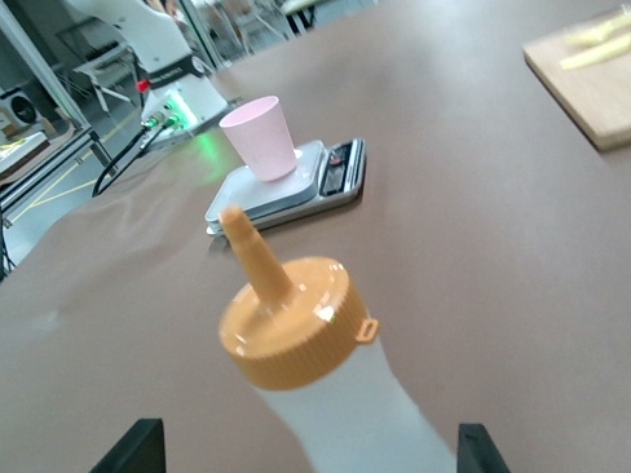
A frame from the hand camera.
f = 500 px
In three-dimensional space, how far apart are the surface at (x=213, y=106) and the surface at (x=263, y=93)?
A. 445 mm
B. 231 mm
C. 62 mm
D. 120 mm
D.
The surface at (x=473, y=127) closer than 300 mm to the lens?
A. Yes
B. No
B.
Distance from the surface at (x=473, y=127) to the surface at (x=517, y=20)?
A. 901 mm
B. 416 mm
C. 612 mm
B.
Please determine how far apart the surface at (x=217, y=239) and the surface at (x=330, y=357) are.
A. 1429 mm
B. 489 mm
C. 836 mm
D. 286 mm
B.
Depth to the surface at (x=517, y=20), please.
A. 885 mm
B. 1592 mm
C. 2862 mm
A.
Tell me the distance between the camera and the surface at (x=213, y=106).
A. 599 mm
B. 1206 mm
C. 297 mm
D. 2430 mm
B.
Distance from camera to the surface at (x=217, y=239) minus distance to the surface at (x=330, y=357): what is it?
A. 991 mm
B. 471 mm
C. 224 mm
B.
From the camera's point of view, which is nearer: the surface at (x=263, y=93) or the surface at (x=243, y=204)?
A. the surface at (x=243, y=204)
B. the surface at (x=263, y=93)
A.
